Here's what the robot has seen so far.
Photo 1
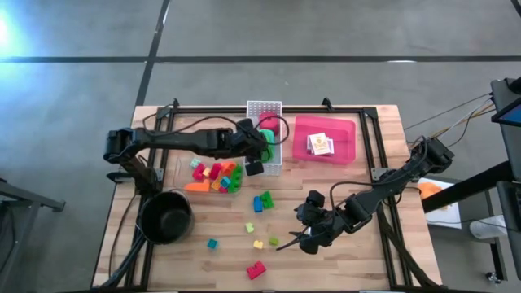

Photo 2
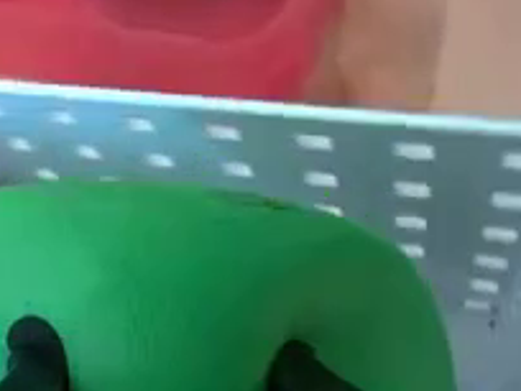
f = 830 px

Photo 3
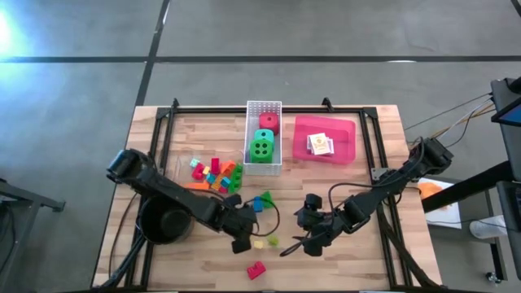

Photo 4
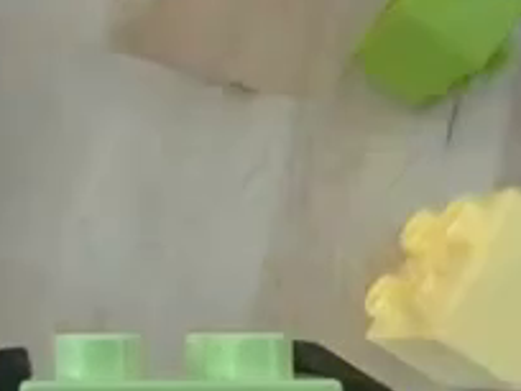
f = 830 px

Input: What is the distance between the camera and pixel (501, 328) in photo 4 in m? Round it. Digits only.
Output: 0.16
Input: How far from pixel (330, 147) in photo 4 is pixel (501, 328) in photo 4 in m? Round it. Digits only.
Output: 0.05
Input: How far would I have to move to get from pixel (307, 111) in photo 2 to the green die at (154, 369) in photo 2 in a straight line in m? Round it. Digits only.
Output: 0.10
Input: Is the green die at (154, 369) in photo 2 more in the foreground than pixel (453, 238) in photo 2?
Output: yes
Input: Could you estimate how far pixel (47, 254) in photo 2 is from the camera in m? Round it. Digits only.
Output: 0.10
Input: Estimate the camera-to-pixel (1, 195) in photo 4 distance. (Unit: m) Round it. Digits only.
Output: 0.17
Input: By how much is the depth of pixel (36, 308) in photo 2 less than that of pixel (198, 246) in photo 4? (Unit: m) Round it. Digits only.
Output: 0.08
